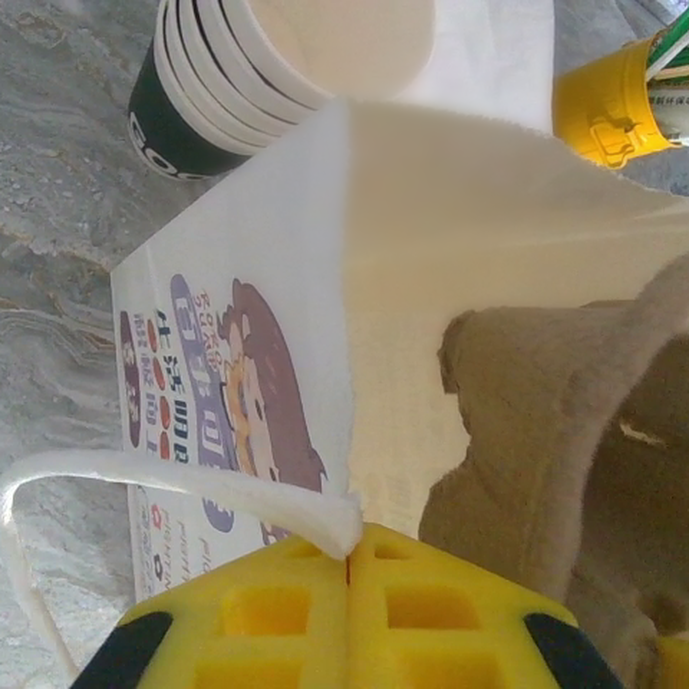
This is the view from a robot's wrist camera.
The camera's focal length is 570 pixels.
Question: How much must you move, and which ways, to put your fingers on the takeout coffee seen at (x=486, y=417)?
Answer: Shift 29 mm to the right, 8 mm up and 30 mm forward.

